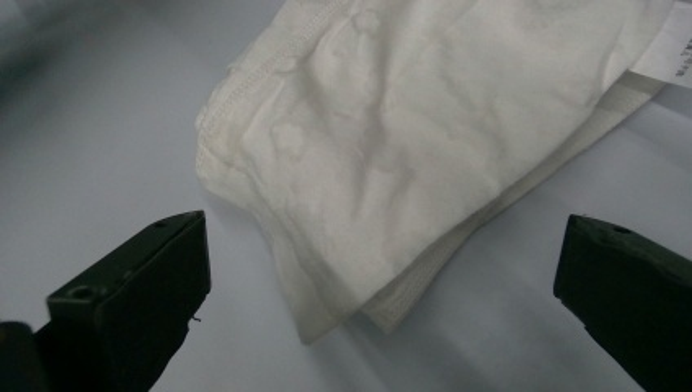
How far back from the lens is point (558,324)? Depth: 107 mm.
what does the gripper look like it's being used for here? It looks like the gripper is being positioned to handle or pick up a piece of white fabric.
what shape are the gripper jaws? They are dark, chunky blocks with angular, tapered ends.
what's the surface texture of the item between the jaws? soft and wrinkled, with stitched edges
